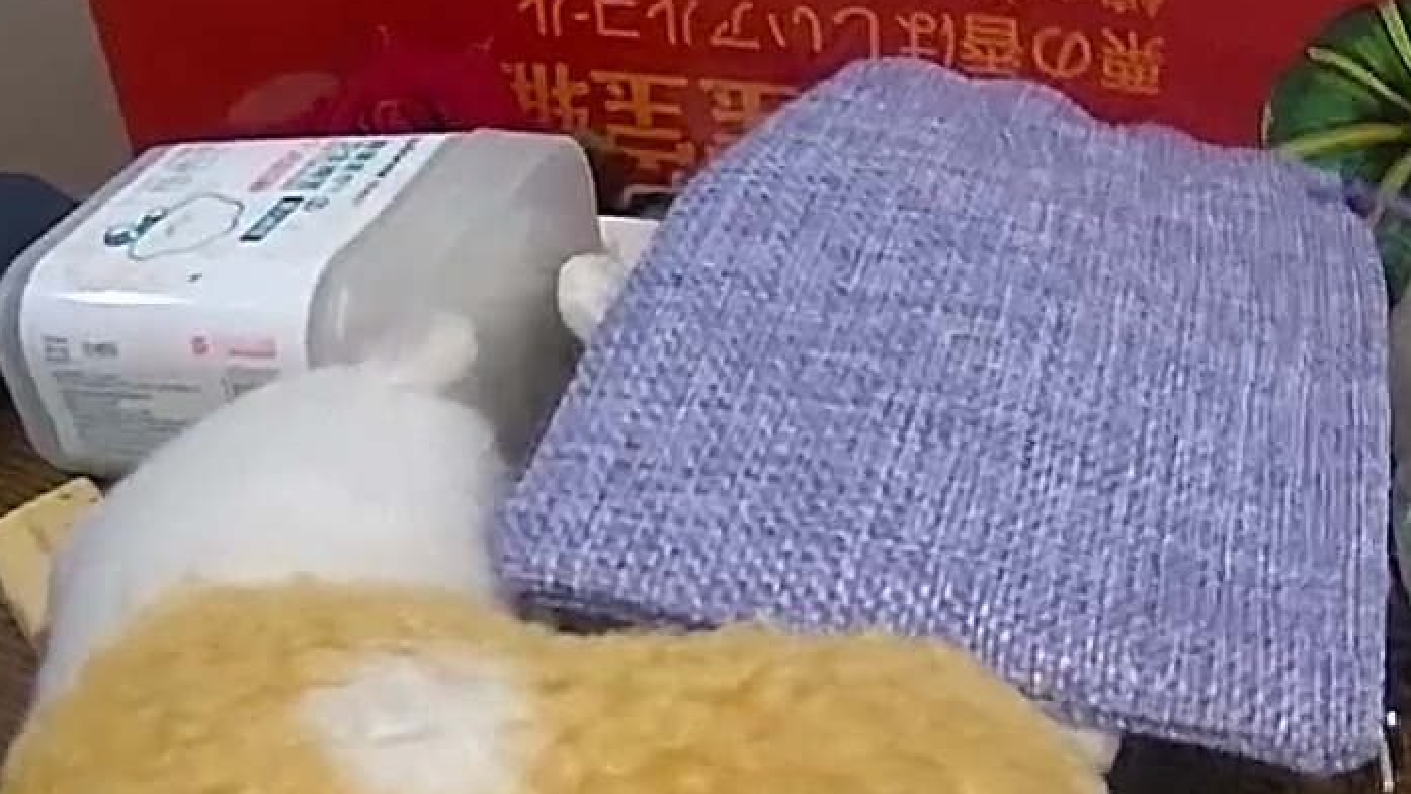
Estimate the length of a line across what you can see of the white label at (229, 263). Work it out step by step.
Physical span ≈ 7.1 cm
Endpoints: (31, 374), (427, 154)
Span in pixels = sqrt((427 - 31)^2 + (374 - 154)^2) = 453 px
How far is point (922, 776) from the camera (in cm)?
10.3
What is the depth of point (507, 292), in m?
0.217
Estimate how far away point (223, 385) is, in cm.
21.2
